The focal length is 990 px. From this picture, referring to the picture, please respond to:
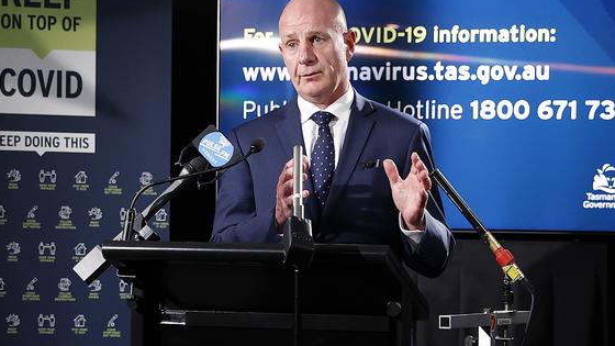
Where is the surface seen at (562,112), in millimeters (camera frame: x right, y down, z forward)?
(1215, -287, 4687)

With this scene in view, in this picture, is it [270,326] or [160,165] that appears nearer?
[270,326]

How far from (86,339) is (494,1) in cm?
263

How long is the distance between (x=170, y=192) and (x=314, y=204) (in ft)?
4.95

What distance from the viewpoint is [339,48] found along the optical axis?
12.3 feet

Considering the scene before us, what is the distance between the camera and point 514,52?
186 inches

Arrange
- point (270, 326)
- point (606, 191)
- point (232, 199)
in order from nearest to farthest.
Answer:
point (270, 326) < point (232, 199) < point (606, 191)

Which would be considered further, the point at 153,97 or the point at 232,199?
the point at 153,97

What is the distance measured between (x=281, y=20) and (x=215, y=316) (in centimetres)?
202

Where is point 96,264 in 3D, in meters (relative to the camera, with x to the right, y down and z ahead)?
(-0.43, 0.19, 2.01)

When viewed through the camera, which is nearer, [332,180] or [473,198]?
[332,180]

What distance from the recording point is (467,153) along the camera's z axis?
4729 millimetres

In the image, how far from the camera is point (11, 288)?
496 cm

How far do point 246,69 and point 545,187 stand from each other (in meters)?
1.55

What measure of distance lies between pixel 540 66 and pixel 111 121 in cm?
214

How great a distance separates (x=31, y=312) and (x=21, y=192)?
0.60m

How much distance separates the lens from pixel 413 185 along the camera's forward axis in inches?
108

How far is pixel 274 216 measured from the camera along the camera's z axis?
9.49ft

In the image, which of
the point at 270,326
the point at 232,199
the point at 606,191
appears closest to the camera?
the point at 270,326

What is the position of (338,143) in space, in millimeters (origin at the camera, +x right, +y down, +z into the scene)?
(118, -112, 3714)

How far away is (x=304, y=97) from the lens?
3.82m

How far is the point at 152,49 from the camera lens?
5.01 metres

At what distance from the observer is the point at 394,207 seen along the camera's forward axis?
10.7 ft
